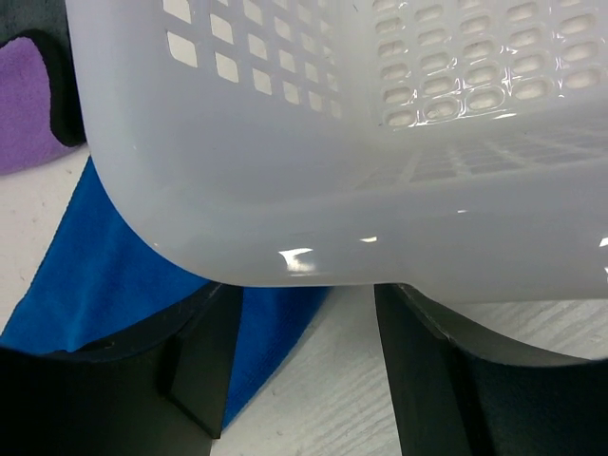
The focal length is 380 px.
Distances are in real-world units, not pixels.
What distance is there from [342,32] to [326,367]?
0.469 ft

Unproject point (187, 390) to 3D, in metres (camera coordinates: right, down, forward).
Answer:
(-0.028, 0.036, 0.085)

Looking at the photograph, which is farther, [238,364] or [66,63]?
[66,63]

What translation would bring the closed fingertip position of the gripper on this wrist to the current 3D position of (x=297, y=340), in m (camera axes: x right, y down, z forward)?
(-0.005, 0.031, 0.021)

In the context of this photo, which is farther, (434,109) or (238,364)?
(238,364)

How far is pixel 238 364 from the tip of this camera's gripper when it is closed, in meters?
0.06

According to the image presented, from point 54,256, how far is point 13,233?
0.05 m

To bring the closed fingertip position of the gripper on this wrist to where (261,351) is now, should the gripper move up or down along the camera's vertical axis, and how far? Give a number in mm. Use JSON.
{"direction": "down", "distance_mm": 37}

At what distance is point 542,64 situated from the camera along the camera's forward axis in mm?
131

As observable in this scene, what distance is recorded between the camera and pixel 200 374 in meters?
0.09

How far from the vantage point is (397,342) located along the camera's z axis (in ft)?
0.37

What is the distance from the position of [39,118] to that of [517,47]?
245 millimetres

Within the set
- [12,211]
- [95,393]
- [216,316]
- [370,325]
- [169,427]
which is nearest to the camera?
[95,393]

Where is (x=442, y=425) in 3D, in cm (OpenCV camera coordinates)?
(2.6, 3.8, 7.4)

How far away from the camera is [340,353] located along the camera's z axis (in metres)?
0.17

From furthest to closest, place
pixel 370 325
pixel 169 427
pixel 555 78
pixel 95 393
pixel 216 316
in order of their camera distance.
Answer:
pixel 370 325, pixel 555 78, pixel 216 316, pixel 169 427, pixel 95 393

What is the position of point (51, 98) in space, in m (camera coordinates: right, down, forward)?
(-0.143, -0.075, 0.203)

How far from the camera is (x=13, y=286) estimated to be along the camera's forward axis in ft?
0.80

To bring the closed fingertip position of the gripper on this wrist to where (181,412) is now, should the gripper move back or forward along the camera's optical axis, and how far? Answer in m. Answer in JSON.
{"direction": "back", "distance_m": 0.069}

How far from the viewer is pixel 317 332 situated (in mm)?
170

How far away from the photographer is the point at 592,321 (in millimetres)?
133

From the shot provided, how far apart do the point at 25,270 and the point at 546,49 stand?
30.4 centimetres

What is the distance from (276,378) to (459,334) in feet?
0.38

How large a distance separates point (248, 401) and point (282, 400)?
18 mm

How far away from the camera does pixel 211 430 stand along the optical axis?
0.10m

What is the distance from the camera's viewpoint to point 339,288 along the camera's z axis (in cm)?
16.6
